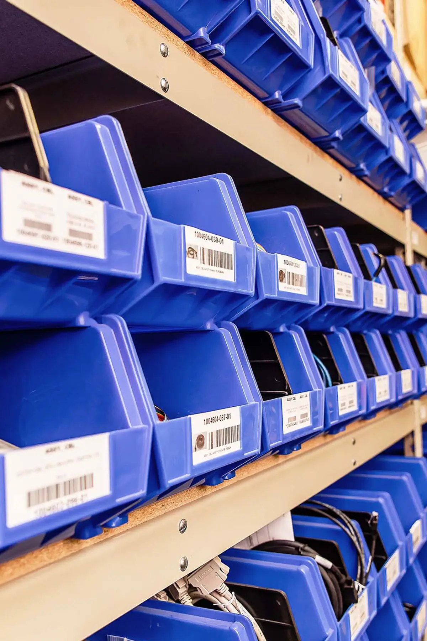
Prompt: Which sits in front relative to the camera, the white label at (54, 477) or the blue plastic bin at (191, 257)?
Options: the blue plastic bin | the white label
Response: the white label

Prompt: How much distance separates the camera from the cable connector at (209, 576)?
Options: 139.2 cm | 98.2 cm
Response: 98.2 cm

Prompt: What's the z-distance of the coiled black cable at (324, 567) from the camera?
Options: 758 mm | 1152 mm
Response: 1152 mm

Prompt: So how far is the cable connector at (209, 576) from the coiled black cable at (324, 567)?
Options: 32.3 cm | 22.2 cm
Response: 22.2 cm

